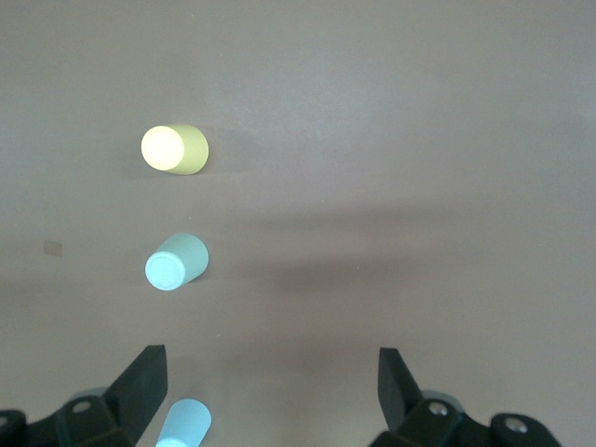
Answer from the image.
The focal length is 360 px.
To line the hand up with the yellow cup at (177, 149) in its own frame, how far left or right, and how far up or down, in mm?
It's 145 millimeters left and 121 millimeters up.
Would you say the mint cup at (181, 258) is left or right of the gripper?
Left, that's it.
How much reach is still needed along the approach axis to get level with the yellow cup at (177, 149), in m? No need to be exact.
0.32 meters forward.
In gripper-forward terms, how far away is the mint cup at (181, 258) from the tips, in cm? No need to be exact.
About 33 centimeters, forward only.
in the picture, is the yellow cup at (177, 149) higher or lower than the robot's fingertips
The yellow cup at (177, 149) is higher in the picture.
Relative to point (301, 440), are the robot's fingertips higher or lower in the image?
The robot's fingertips are higher in the image.
